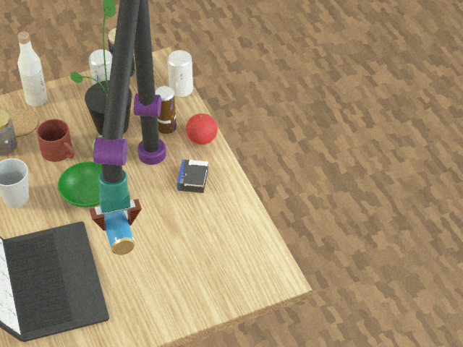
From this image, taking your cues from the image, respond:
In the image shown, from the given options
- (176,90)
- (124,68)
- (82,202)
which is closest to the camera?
(124,68)

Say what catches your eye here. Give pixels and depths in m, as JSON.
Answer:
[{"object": "can", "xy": [180, 73], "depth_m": 2.758}, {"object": "coaster", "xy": [23, 121], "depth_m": 2.767}]

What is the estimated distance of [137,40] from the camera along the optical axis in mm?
2372

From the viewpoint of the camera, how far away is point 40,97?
9.166 feet

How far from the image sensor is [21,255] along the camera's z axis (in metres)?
2.457

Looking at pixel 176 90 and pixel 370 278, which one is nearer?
pixel 176 90

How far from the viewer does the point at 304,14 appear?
4.483 m

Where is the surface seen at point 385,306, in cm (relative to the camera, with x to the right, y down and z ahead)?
(52.5, 45.3, 346.8)

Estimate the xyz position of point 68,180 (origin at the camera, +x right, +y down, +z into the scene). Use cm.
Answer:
(-41.6, 1.8, 260.1)

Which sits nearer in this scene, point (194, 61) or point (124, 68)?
point (124, 68)

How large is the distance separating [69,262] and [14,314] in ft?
0.626

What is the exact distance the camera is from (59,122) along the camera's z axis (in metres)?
2.675

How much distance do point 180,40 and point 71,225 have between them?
1.988 metres

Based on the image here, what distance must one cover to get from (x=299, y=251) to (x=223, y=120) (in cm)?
70.7

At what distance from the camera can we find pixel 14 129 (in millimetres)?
2672

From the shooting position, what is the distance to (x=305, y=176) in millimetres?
3857

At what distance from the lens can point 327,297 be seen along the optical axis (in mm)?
3495

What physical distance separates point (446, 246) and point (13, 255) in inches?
68.89
